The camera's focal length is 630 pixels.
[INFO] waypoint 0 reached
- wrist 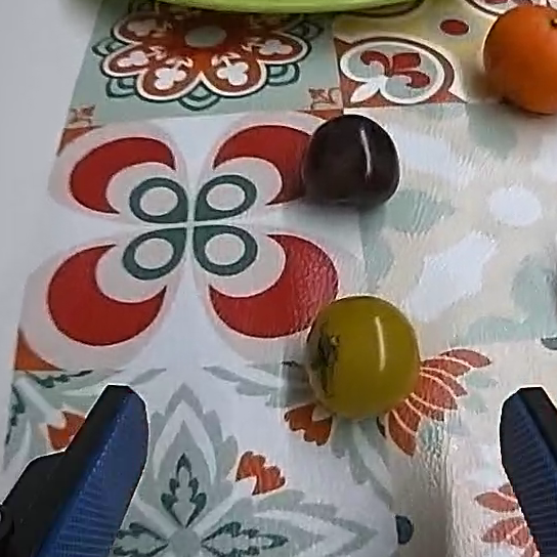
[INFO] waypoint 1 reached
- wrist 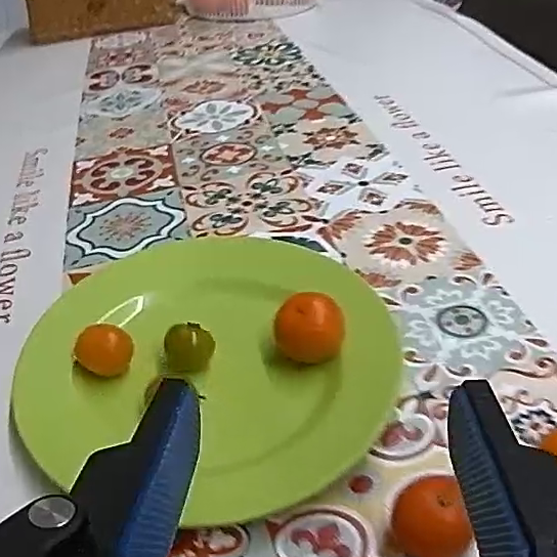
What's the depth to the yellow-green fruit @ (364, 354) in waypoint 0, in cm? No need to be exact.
14 cm
